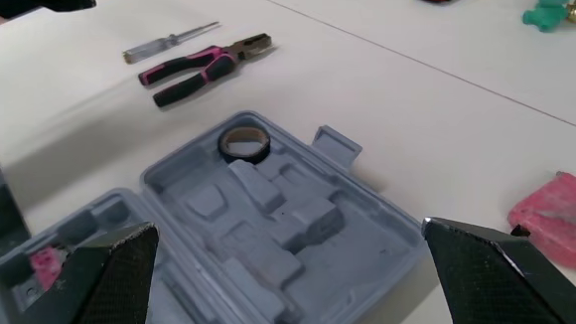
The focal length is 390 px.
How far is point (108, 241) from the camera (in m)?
0.081
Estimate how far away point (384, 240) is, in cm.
25.8
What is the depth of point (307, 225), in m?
0.277
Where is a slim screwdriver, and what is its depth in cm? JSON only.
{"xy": [168, 44], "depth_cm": 48.6}
